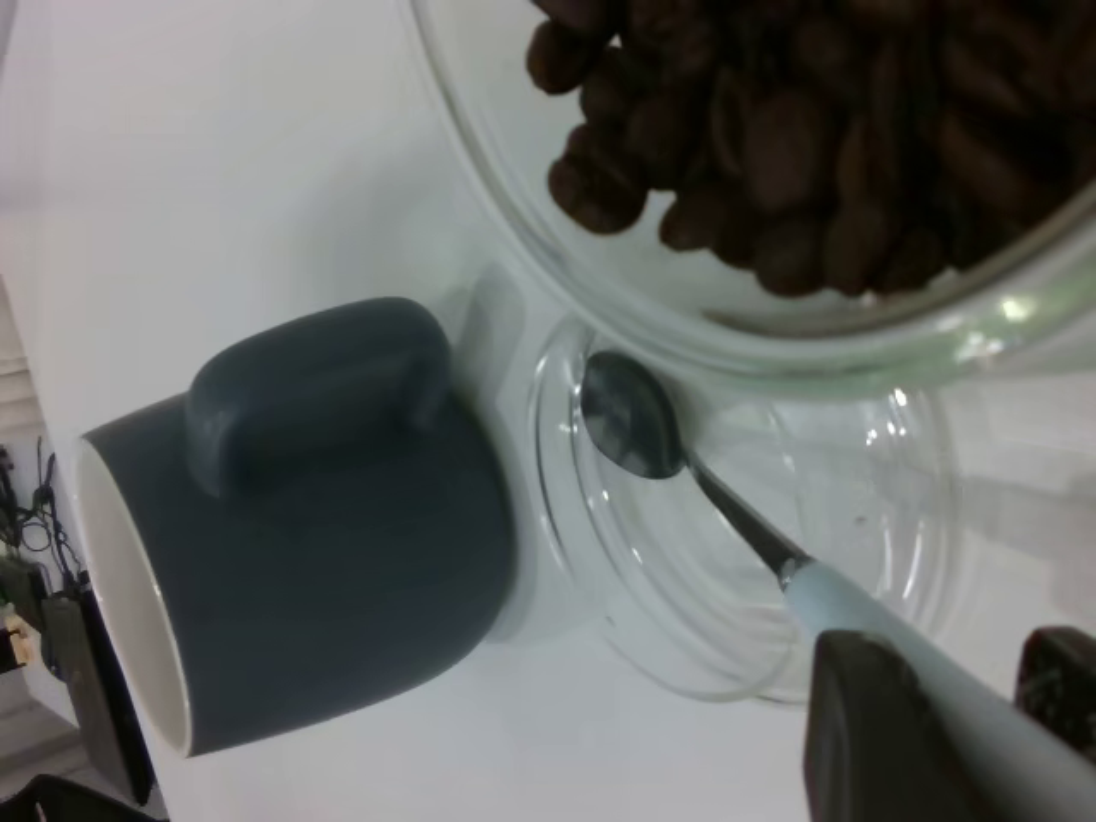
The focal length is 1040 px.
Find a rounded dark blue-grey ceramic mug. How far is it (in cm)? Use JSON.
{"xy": [298, 531], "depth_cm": 23.1}
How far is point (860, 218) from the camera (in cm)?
8.1
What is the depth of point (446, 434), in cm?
25.8
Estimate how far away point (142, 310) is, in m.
0.497
